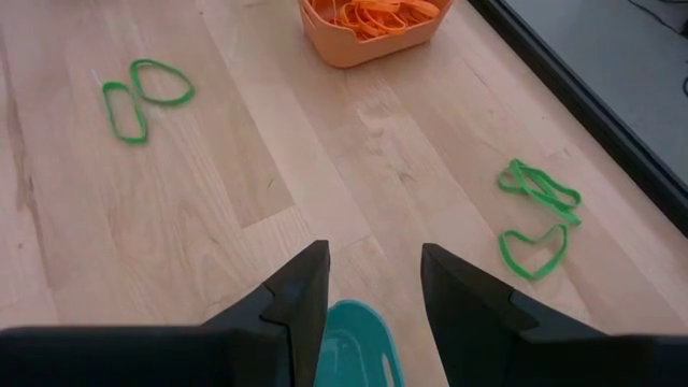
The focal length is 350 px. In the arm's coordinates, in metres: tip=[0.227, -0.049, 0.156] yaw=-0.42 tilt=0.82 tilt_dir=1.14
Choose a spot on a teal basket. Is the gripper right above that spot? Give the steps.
Teal basket: at (357, 348)
Where the gripper would land: (361, 307)
Gap right in the picture ≈ -0.002 m
Gap up in the picture ≈ -0.021 m
Picture right, in the arm's axes = (cos(yaw), sin(yaw)) = (cos(-0.42), sin(-0.42)) = (0.913, -0.408)
Picture up, in the arm's axes = (-sin(yaw), cos(yaw)) = (0.408, 0.913)
Move = gap right × picture right + gap up × picture up = -0.002 × (0.913, -0.408) + (-0.021) × (0.408, 0.913) = (-0.010, -0.018) m
Target = tip + move = (0.227, -0.049) + (-0.010, -0.018) = (0.217, -0.067) m
Distance to move = √((-0.010)² + (-0.018)²) = 0.021 m
Lined up (within 0.02 m)? 0.021 ≥ 0.02, so no
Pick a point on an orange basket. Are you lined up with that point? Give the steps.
Orange basket: at (342, 49)
Where the gripper would land: (361, 307)
Gap right in the picture ≈ -0.015 m
Gap up in the picture ≈ 0.239 m
Picture right, in the arm's axes = (cos(yaw), sin(yaw)) = (cos(-0.42), sin(-0.42)) = (0.913, -0.408)
Picture up, in the arm's axes = (-sin(yaw), cos(yaw)) = (0.408, 0.913)
Move = gap right × picture right + gap up × picture up = -0.015 × (0.913, -0.408) + 0.239 × (0.408, 0.913) = (0.084, 0.224) m
Target = tip + move = (0.227, -0.049) + (0.084, 0.224) = (0.311, 0.175) m
Distance to move = √(0.084² + 0.224²) = 0.239 m
Lined up (within 0.02 m)? 0.239 ≥ 0.02, so no
